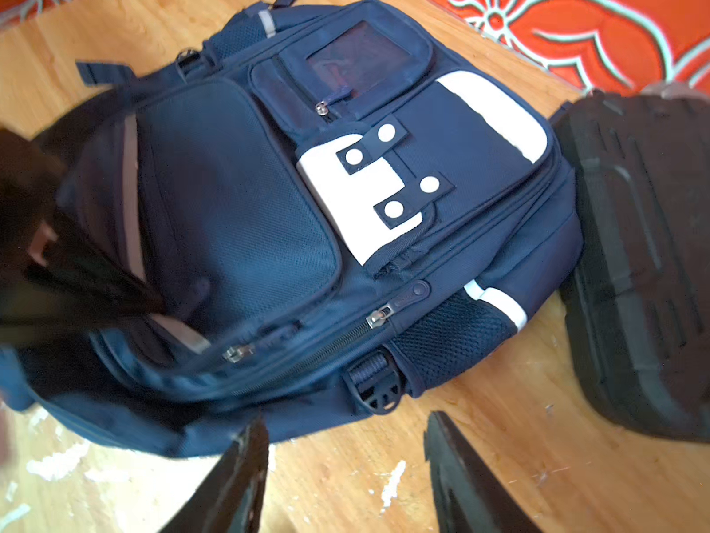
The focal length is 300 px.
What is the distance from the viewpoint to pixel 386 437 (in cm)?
22.4

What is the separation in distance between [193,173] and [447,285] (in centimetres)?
21.4

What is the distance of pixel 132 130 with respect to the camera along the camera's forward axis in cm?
25.1

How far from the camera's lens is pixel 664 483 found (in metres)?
0.214

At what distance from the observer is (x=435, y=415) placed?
0.091m

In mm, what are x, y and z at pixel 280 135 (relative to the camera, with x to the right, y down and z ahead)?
(-64, -105, 251)

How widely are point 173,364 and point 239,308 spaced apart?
49 mm

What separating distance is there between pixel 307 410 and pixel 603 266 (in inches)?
8.42

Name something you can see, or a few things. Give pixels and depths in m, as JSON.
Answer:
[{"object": "black case", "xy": [670, 276], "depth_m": 0.194}]

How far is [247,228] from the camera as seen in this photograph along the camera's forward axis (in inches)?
8.46

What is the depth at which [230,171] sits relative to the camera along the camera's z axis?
23.3 centimetres

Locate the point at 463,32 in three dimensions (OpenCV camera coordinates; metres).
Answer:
(0.145, -0.294, 0.395)

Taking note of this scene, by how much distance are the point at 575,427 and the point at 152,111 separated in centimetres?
42.4

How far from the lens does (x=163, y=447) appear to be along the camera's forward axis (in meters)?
0.163

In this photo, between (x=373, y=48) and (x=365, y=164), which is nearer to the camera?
(x=365, y=164)

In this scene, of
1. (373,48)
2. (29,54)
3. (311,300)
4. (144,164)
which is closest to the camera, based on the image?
(311,300)

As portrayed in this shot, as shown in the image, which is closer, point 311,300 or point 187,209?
point 311,300

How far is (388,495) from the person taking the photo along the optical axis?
212 millimetres
